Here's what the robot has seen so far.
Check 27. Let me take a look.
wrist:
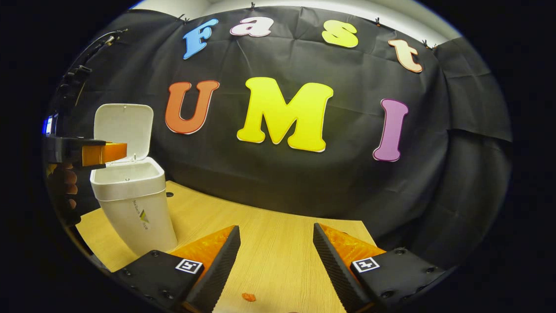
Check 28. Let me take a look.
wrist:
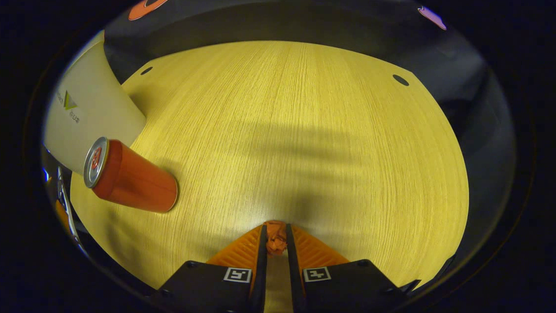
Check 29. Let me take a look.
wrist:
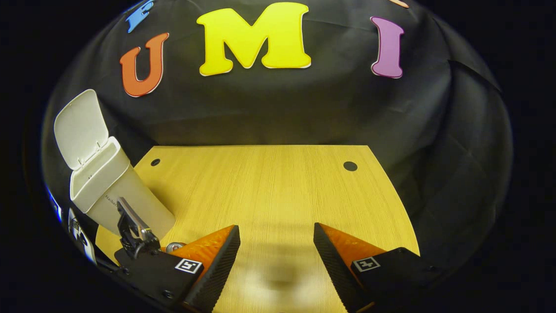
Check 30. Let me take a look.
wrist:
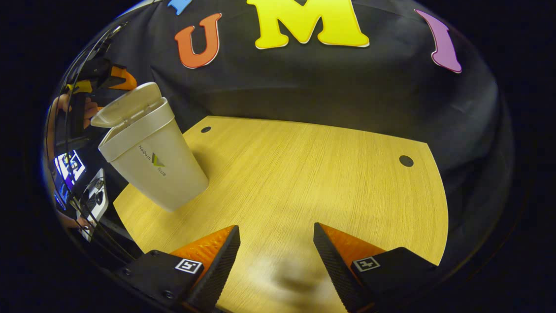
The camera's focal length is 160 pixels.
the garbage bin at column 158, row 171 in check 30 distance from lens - 28 cm
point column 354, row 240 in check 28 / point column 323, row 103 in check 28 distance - 23 cm
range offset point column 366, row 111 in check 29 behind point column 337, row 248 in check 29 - 43 cm
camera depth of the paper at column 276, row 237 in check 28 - 11 cm
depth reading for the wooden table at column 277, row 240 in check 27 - 48 cm
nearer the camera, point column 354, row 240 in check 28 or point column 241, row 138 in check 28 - point column 354, row 240 in check 28
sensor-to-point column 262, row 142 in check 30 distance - 56 cm
